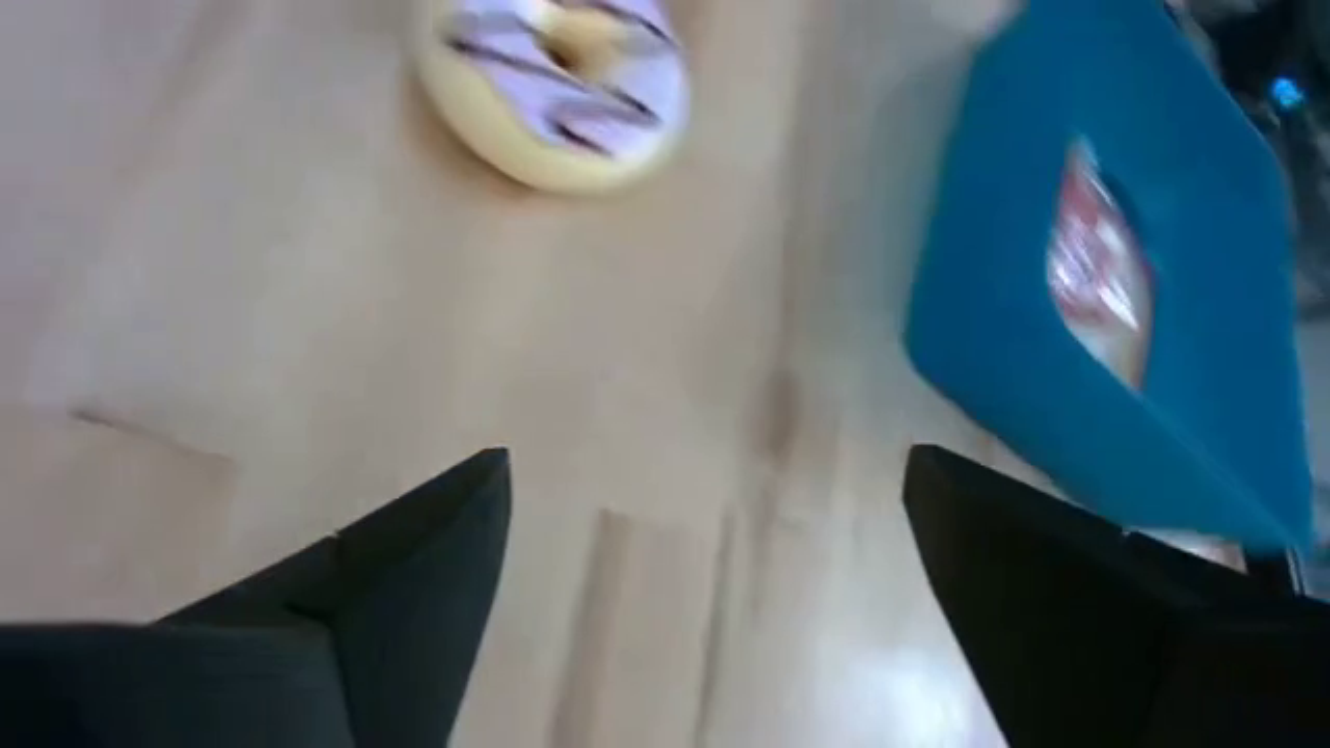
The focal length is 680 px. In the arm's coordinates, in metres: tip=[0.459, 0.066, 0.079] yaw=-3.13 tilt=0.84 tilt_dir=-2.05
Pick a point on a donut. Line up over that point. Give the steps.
Donut: pixel (555, 75)
Going straight down, the gripper lands at: (549, 538)
Error right in the image ≈ -0.018 m
Error up in the image ≈ 0.120 m
Image right, in the arm's axes = (cos(yaw), sin(yaw)) = (cos(-3.13), sin(-3.13)) = (-1.000, -0.012)
Image up, in the arm's axes = (-sin(yaw), cos(yaw)) = (0.012, -1.000)
Move = error right · image right + error up · image up = -0.018 · (-1.000, -0.012) + 0.120 · (0.012, -1.000) = (0.019, -0.120) m
New position = tip + move = (0.459, 0.066) + (0.019, -0.120) = (0.478, -0.054) m
Distance to move = √(0.019² + (-0.120)²) = 0.121 m
Already lined up (within 0.02 m)? 0.121 ≥ 0.02, so no
